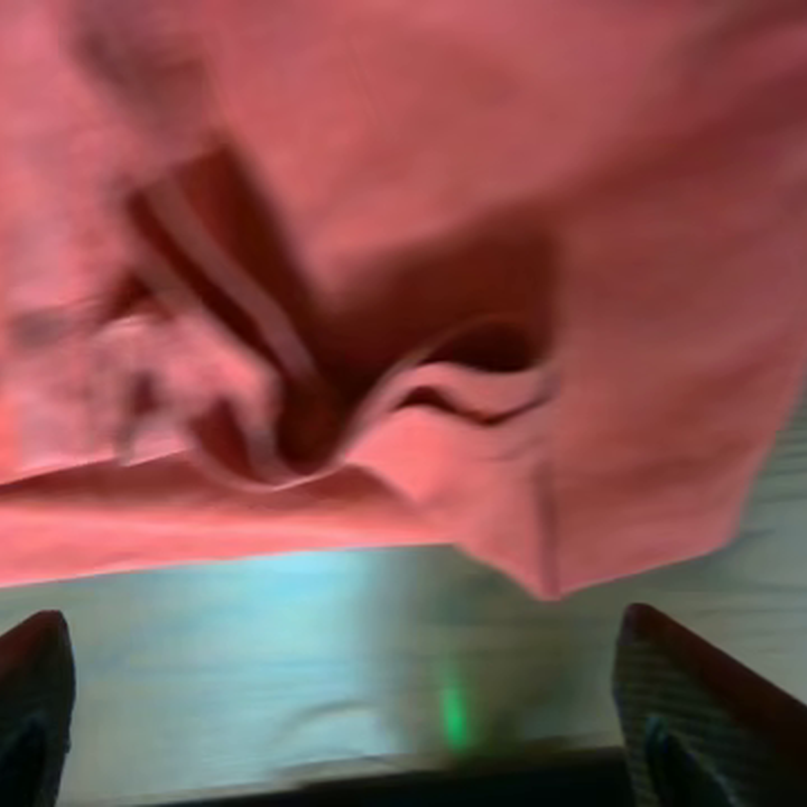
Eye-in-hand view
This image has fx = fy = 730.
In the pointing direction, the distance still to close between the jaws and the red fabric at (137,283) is 78 millimeters.
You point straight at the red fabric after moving 43 millimeters to the left and 30 millimeters up.
